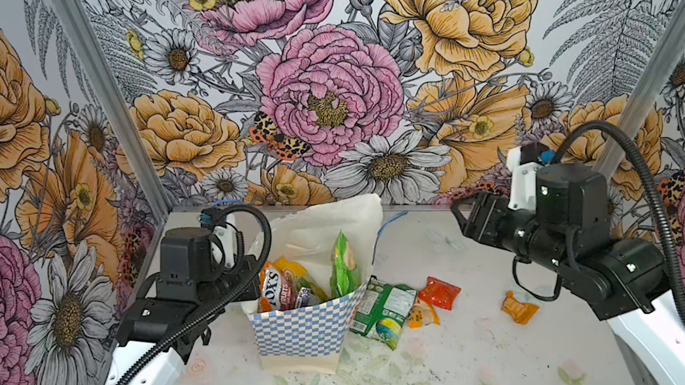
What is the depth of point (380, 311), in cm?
98.6
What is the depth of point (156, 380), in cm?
46.3
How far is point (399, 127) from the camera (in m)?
1.068
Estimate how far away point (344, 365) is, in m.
0.933
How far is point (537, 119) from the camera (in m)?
1.062
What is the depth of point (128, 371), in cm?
45.3
